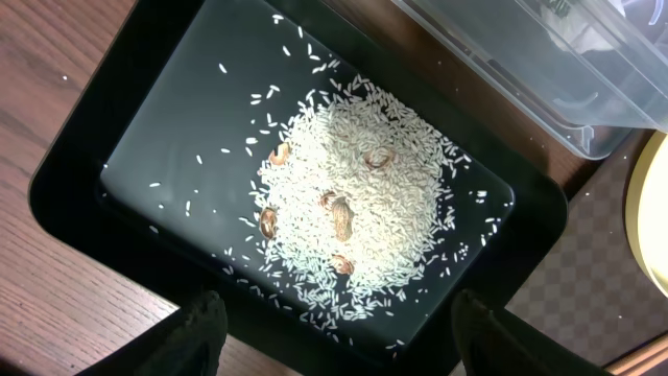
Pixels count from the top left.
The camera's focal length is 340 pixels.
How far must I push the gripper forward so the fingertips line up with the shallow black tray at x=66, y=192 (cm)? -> Approx. 10.6 centimeters
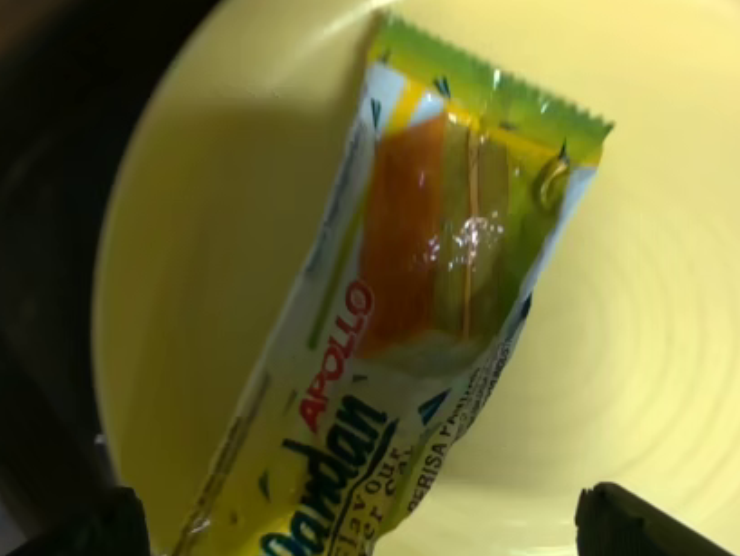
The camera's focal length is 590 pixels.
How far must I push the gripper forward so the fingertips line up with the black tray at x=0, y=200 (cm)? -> Approx. 6.7 centimeters
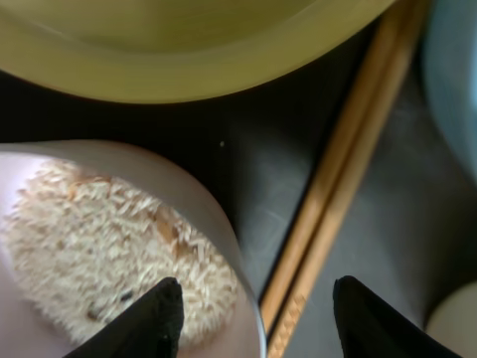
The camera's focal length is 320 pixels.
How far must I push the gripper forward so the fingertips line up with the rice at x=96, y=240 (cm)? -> Approx. 2.9 centimeters
